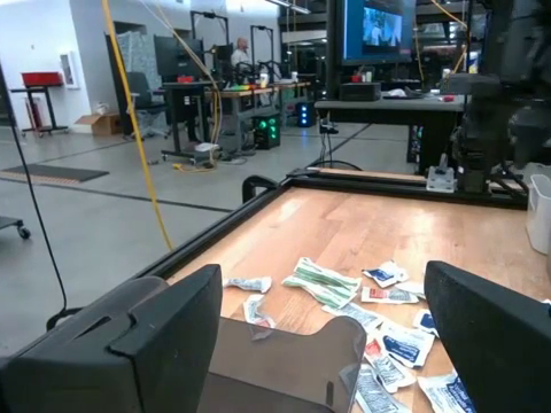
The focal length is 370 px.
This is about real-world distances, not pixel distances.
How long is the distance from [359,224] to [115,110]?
218.31 inches

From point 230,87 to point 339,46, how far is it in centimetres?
342.6

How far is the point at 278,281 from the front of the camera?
447 mm

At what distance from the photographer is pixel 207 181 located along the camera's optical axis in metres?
3.752

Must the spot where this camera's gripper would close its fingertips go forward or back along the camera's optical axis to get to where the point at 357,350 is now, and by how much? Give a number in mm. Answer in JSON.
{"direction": "forward", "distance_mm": 216}

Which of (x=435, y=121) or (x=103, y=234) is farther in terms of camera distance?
(x=103, y=234)

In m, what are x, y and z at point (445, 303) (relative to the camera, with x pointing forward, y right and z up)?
(0.093, 0.044, -0.025)

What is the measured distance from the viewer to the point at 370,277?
44.5 centimetres

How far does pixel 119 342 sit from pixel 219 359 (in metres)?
0.285

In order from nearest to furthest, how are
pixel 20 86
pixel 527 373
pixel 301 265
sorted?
1. pixel 527 373
2. pixel 301 265
3. pixel 20 86

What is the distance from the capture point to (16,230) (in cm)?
278.1

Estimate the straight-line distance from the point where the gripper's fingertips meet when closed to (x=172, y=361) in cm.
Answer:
5.0

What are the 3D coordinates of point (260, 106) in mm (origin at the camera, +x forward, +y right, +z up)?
(4858, -199, 1305)

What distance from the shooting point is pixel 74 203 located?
324.4 cm

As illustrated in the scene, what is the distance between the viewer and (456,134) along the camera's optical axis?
2.227 feet

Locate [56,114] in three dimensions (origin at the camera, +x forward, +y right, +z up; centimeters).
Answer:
(530.3, -307.8, 130.1)

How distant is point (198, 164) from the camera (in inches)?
171.77

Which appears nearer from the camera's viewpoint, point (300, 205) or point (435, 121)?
point (300, 205)

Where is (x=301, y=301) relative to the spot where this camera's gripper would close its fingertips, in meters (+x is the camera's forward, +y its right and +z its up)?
(0.297, 0.015, -0.084)

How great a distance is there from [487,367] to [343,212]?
58.5cm

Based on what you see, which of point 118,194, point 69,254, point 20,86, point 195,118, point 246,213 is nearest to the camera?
point 246,213

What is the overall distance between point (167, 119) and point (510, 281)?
4.971 metres

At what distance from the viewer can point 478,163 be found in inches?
26.24

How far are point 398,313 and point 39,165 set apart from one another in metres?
4.892

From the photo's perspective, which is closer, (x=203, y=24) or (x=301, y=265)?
(x=301, y=265)

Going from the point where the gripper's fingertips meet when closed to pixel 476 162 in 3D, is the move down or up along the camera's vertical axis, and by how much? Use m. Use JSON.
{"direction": "up", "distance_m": 0.101}

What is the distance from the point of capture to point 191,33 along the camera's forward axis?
4.594m
